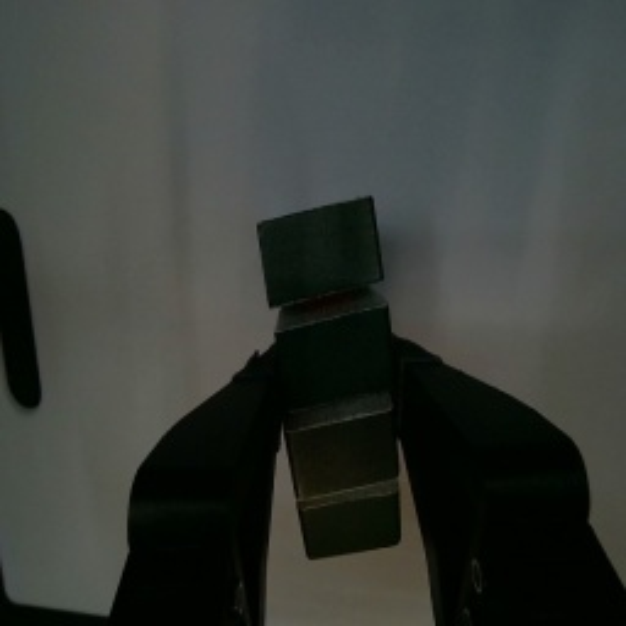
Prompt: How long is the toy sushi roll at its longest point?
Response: 0.035 m

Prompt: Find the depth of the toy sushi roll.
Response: 0.116 m

